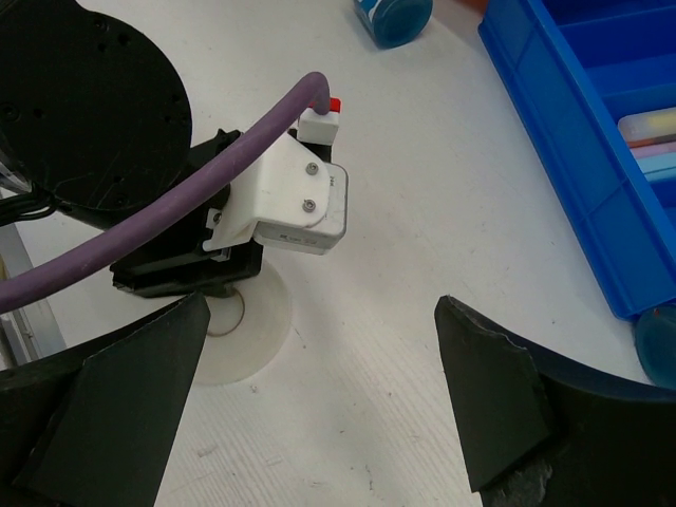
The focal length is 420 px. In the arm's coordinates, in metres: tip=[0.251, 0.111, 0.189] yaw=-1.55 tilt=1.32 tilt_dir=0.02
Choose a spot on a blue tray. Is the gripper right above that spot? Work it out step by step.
Blue tray: pixel (564, 97)
Spot straight below the gripper: (331, 381)
Offset right in the picture ≈ 0.186 m
Offset up in the picture ≈ 0.212 m
Picture right, in the arm's axes = (cos(yaw), sin(yaw)) = (cos(-1.55), sin(-1.55)) = (0.021, -1.000)
Picture up, in the arm's axes = (-sin(yaw), cos(yaw)) = (1.000, 0.021)
Move = offset right · picture right + offset up · picture up = 0.186 · (0.021, -1.000) + 0.212 · (1.000, 0.021) = (0.216, -0.182) m
Goal = tip + move = (0.251, 0.111) + (0.216, -0.182) = (0.467, -0.071) m
Length of the move = √(0.216² + (-0.182)²) = 0.282 m
Lined up (within 0.02 m)? 0.282 ≥ 0.02, so no
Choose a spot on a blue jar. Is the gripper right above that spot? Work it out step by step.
Blue jar: pixel (393, 21)
Spot straight below the gripper: (331, 381)
Offset right in the picture ≈ 0.058 m
Offset up in the picture ≈ 0.340 m
Picture right, in the arm's axes = (cos(yaw), sin(yaw)) = (cos(-1.55), sin(-1.55)) = (0.021, -1.000)
Picture up, in the arm's axes = (-sin(yaw), cos(yaw)) = (1.000, 0.021)
Move = offset right · picture right + offset up · picture up = 0.058 · (0.021, -1.000) + 0.340 · (1.000, 0.021) = (0.341, -0.051) m
Goal = tip + move = (0.251, 0.111) + (0.341, -0.051) = (0.592, 0.060) m
Length of the move = √(0.341² + (-0.051)²) = 0.345 m
Lined up (within 0.02 m)? 0.345 ≥ 0.02, so no
